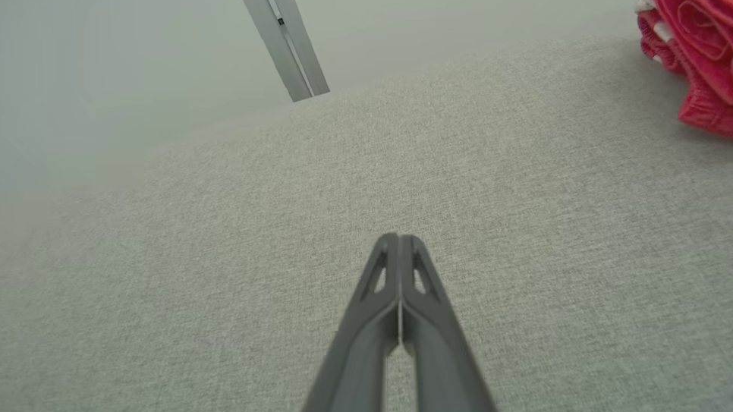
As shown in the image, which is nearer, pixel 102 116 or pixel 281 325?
pixel 281 325

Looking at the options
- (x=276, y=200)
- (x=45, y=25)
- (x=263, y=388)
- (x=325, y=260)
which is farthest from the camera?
(x=45, y=25)

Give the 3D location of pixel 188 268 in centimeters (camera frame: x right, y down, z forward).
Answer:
(-11.5, 4.0, 24.7)

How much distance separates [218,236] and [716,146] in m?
0.305

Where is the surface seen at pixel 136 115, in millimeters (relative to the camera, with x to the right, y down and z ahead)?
(-453, -179, 756)

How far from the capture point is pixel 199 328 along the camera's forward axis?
208 mm

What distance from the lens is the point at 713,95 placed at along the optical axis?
17.6 centimetres

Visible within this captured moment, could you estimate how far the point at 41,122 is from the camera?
29.87 inches

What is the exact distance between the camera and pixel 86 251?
309mm

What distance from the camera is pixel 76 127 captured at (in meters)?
0.768

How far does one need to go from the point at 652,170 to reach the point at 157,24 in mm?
751

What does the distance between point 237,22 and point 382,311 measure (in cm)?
70.8

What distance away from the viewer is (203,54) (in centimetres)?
68.7

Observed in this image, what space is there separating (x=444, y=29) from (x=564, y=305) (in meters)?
0.627

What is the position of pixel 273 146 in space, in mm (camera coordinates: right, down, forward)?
(-83, -53, 339)

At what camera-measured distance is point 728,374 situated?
120mm

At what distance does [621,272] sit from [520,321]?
0.165ft

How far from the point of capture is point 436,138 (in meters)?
0.266

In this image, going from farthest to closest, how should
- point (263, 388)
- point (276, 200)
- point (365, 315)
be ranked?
point (276, 200)
point (263, 388)
point (365, 315)

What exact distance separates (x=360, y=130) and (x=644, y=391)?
251 millimetres

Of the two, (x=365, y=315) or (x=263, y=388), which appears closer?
(x=365, y=315)

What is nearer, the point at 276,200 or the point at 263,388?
the point at 263,388

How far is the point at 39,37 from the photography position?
660 mm
